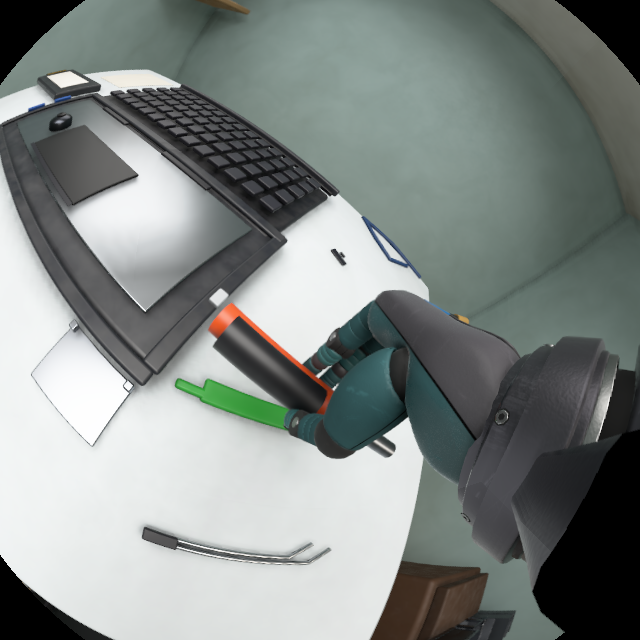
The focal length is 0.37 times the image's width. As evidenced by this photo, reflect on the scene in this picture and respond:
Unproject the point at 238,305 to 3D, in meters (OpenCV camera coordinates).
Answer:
(-0.109, -0.019, 0.307)

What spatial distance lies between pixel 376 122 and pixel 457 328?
6.038 feet

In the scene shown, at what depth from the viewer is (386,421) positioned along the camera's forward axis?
3.14 inches

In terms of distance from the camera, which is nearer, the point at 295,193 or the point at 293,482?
the point at 293,482

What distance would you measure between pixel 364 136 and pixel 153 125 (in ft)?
4.949

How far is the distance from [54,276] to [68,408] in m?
0.134

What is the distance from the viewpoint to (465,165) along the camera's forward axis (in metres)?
1.212

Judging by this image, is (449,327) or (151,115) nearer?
(449,327)

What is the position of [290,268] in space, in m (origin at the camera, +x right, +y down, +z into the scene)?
(-0.051, -0.089, 0.405)

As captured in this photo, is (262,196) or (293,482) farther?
(262,196)

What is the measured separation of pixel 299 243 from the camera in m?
0.456

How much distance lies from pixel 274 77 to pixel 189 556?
2.344 metres

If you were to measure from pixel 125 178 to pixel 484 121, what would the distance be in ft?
6.355

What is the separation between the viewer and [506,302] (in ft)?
5.409

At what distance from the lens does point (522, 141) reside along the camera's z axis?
0.891 meters

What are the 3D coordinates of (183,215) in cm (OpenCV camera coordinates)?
(-19.3, -14.8, 27.8)

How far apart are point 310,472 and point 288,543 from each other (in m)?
0.099

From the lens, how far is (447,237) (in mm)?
1611

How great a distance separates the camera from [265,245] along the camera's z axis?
35.0 cm

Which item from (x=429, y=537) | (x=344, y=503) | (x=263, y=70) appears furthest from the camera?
(x=263, y=70)

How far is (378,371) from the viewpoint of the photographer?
0.081m

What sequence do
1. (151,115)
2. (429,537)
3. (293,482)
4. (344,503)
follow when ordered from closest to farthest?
(293,482), (344,503), (151,115), (429,537)

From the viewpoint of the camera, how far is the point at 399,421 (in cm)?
8.1
